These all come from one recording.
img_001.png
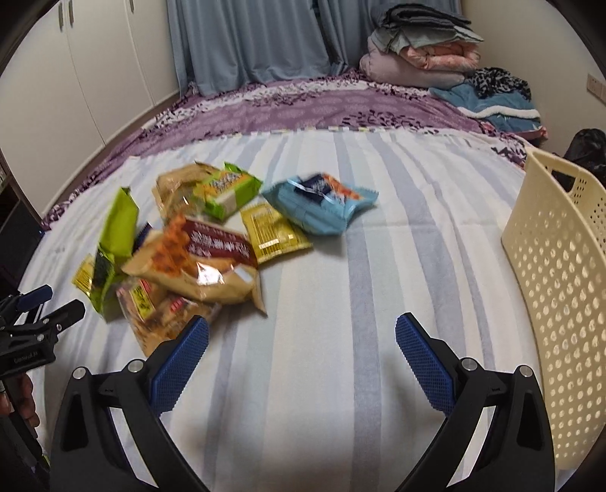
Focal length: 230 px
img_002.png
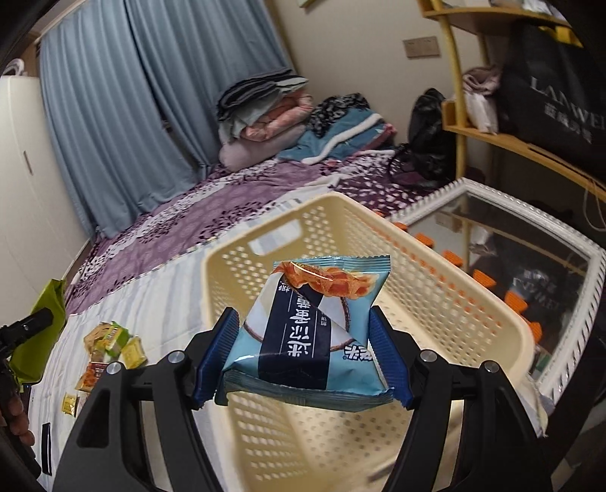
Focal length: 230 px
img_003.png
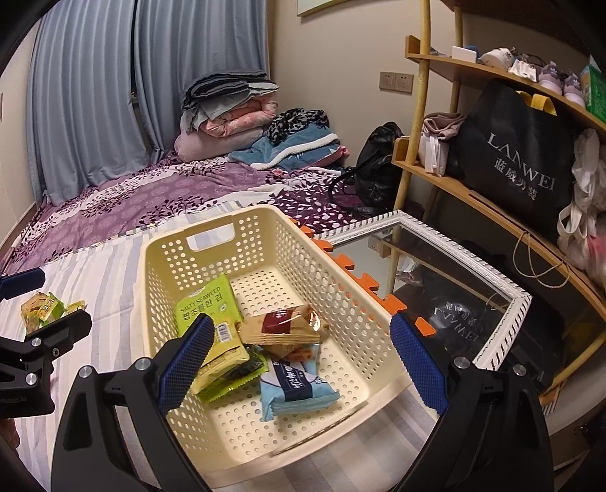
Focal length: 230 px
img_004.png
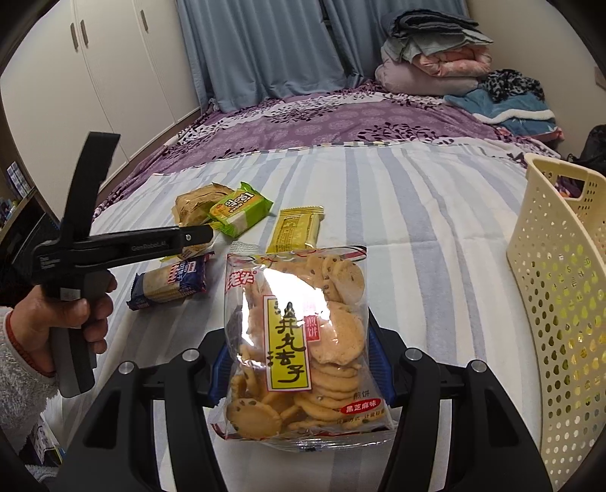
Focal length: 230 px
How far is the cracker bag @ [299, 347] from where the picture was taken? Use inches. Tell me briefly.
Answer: The depth of the cracker bag @ [299, 347] is 3.2 inches.
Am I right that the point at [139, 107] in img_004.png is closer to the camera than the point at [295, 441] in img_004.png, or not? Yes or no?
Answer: No.
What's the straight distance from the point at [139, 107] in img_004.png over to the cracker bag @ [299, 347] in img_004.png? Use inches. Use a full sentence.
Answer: The direct distance between the point at [139, 107] in img_004.png and the cracker bag @ [299, 347] in img_004.png works out to 51.0 inches.
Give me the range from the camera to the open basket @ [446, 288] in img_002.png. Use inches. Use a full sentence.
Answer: Seen from the camera, the open basket @ [446, 288] in img_002.png lies at a depth of 6.1 inches.
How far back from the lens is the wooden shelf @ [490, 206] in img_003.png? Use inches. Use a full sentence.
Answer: In camera coordinates, the wooden shelf @ [490, 206] in img_003.png has a depth of 15.3 inches.
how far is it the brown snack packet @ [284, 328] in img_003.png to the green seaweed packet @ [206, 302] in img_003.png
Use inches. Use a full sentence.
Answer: The actual distance between the brown snack packet @ [284, 328] in img_003.png and the green seaweed packet @ [206, 302] in img_003.png is close to 4.4 inches.
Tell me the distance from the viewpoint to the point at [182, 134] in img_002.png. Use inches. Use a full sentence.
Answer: From where the picture was taken, the point at [182, 134] in img_002.png is about 47.9 inches away.
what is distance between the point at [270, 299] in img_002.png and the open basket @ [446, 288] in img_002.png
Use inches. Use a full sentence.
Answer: From the point at [270, 299] in img_002.png to the open basket @ [446, 288] in img_002.png it is 5.4 inches.
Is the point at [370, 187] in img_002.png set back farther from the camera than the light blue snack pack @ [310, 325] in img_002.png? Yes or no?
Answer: Yes.
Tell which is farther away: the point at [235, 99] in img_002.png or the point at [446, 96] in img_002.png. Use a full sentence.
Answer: Of the two, the point at [235, 99] in img_002.png and the point at [446, 96] in img_002.png, the farther is the point at [235, 99] in img_002.png.
